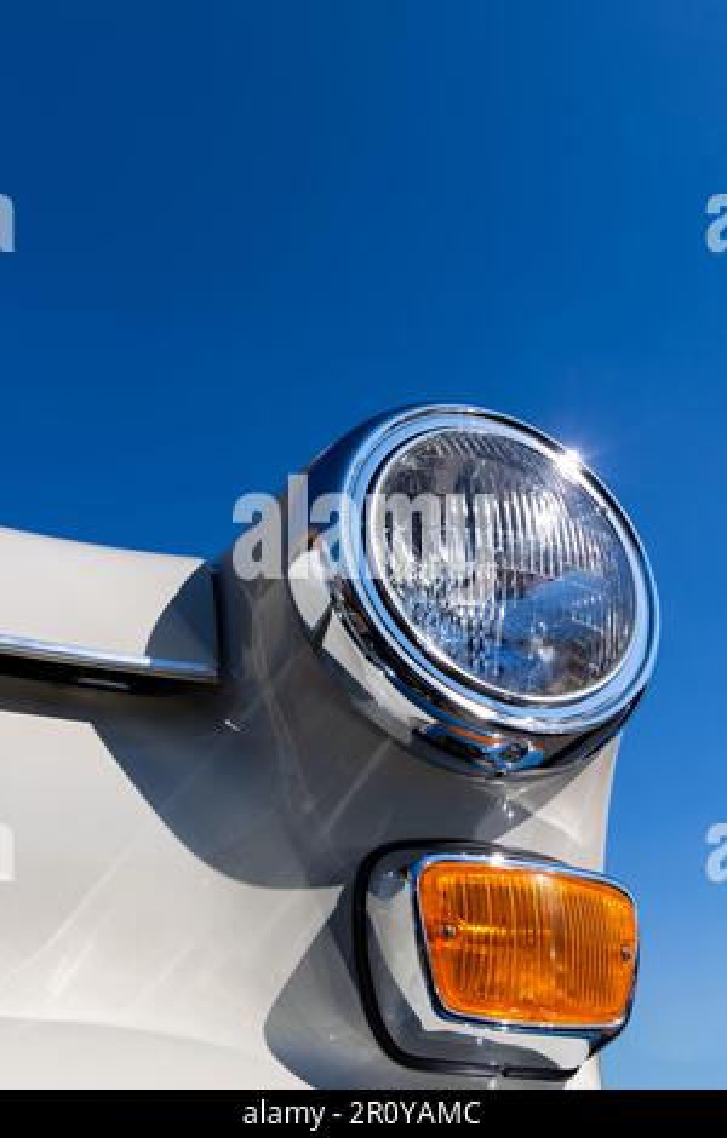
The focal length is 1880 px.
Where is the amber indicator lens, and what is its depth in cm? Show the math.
Position in the image: (529, 945)
Endpoints: (420, 911), (633, 974)
Size in the image = √((633 − 420)² + (974 − 911)²) = 222 px
Real size ≈ 11.8 cm
Depth = focal length × real size ÷ size in the image = 1880 × 11.8 ÷ 222 = 99.9 cm
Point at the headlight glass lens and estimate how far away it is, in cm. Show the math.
Position in the image: (502, 565)
Endpoints: (393, 456), (611, 674)
Size in the image = √((611 − 393)² + (674 − 456)²) = 308 px
Real size ≈ 16.8 cm
Depth = focal length × real size ÷ size in the image = 1880 × 16.8 ÷ 308 = 102.5 cm
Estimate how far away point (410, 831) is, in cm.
103.7
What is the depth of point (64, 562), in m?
1.089
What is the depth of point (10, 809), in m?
0.970
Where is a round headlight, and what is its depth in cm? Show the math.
Position in the image: (476, 587)
Endpoints: (345, 441), (611, 732)
Size in the image = √((611 − 345)² + (732 − 441)²) = 394 px
Real size ≈ 21.4 cm
Depth = focal length × real size ÷ size in the image = 1880 × 21.4 ÷ 394 = 102.1 cm
